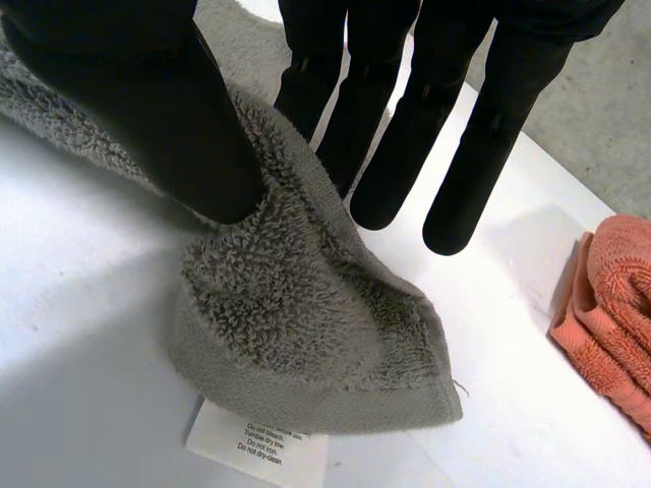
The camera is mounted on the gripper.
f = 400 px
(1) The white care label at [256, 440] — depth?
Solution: ~13.3 cm.
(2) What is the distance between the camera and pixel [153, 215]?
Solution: ~16.4 cm.
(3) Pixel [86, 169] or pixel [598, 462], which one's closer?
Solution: Pixel [86, 169].
